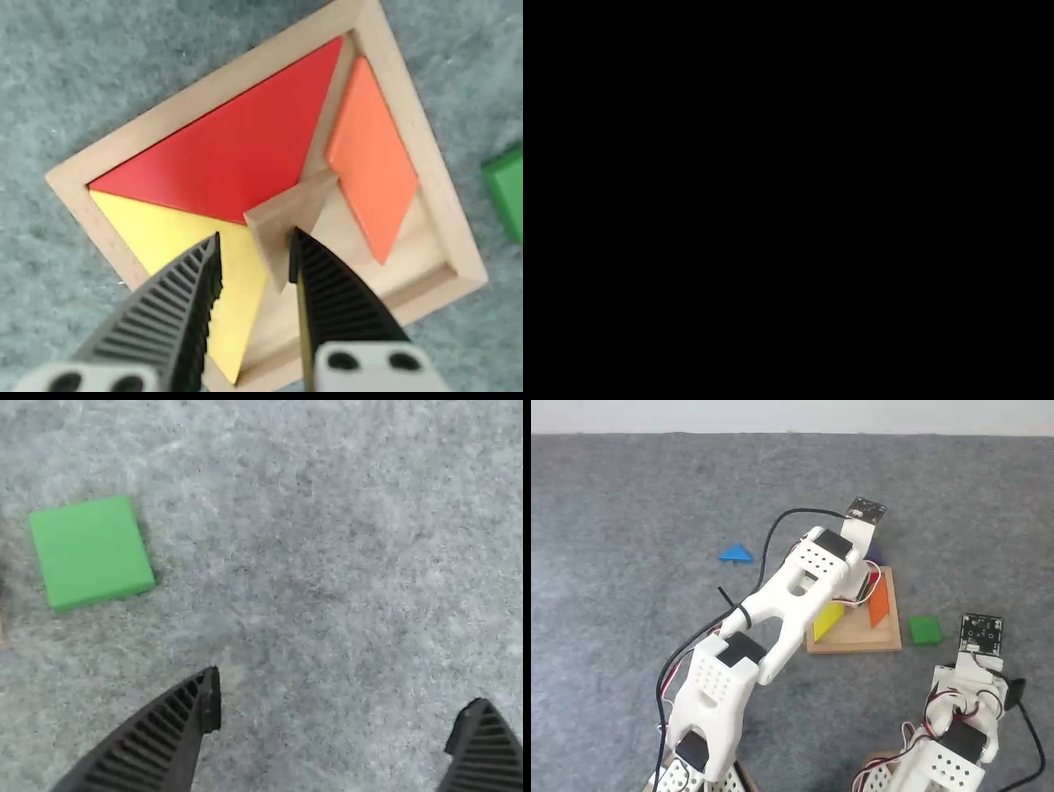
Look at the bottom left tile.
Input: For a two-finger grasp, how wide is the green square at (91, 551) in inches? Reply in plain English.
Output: From the image, the width of the green square at (91, 551) is estimated at 1.4 inches.
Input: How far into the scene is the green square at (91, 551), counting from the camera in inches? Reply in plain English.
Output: The camera's distance to the green square at (91, 551) comes out to 5.7 inches.
